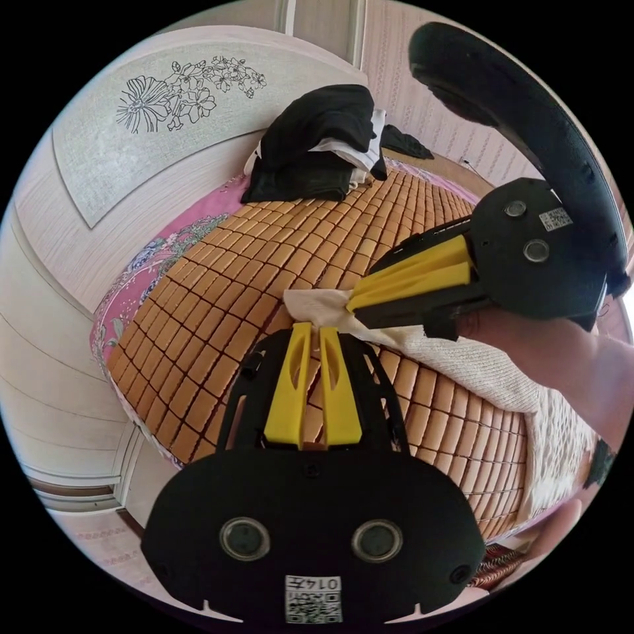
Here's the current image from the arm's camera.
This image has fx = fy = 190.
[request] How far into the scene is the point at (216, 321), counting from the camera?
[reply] 8.1 in.
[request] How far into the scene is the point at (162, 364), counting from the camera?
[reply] 6.9 in.
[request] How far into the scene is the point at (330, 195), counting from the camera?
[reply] 13.2 in.
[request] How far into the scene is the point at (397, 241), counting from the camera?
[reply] 11.6 in.
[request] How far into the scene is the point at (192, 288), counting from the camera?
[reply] 9.0 in.
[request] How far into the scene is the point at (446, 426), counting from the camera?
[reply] 6.3 in.
